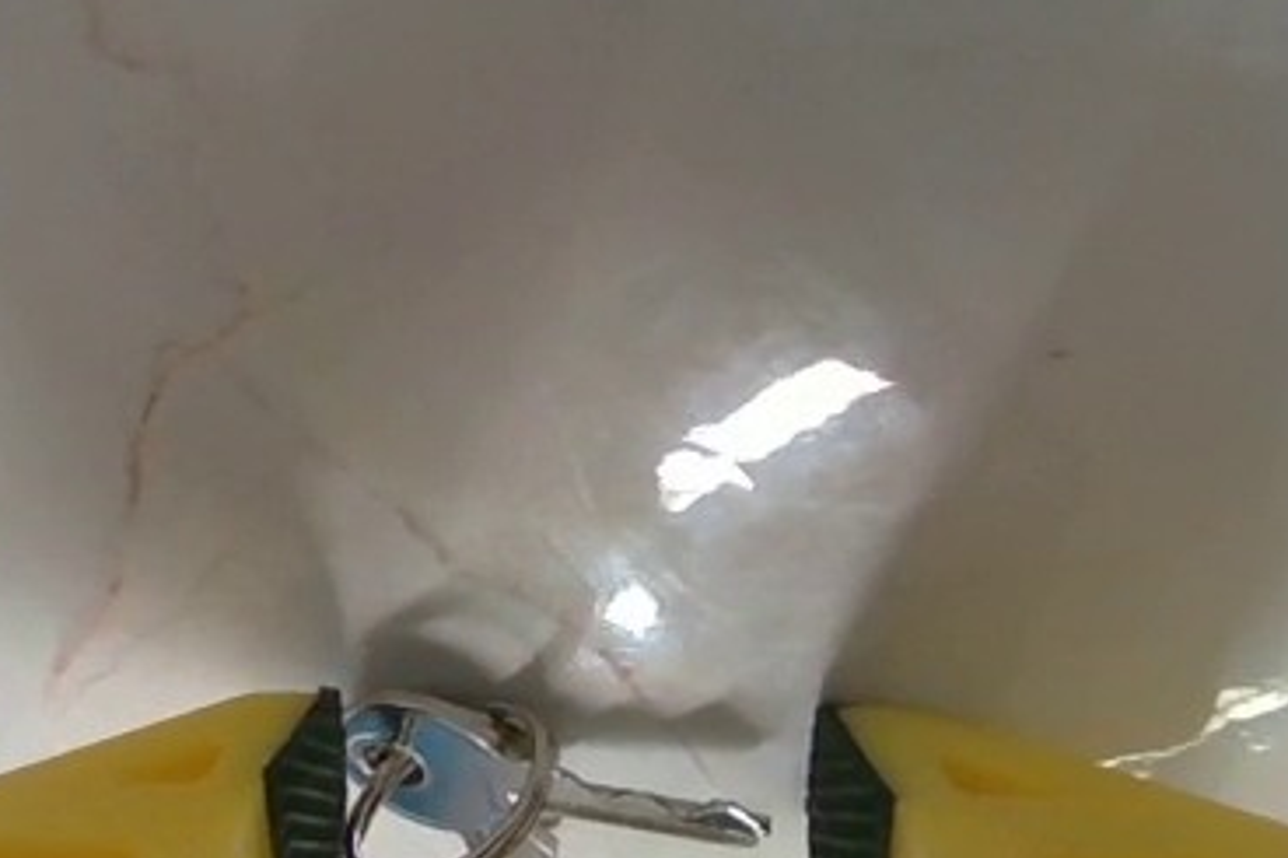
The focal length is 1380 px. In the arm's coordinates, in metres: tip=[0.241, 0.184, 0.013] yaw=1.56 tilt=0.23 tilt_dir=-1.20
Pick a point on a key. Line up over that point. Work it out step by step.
Key: pixel (460, 779)
Going straight down, the gripper lands at: (591, 730)
Gap right in the picture ≈ -0.009 m
Gap up in the picture ≈ -0.004 m
Picture right, in the arm's axes = (cos(yaw), sin(yaw)) = (cos(1.56), sin(1.56)) = (0.011, 1.000)
Picture up, in the arm's axes = (-sin(yaw), cos(yaw)) = (-1.000, 0.011)
Move = gap right × picture right + gap up × picture up = -0.009 × (0.011, 1.000) + (-0.004) × (-1.000, 0.011) = (0.004, -0.009) m
New position = tip + move = (0.241, 0.184) + (0.004, -0.009) = (0.245, 0.175) m
Distance to move = √(0.004² + (-0.009)²) = 0.010 m
Lined up before moving (within 0.02 m)? 0.010 < 0.02, so yes
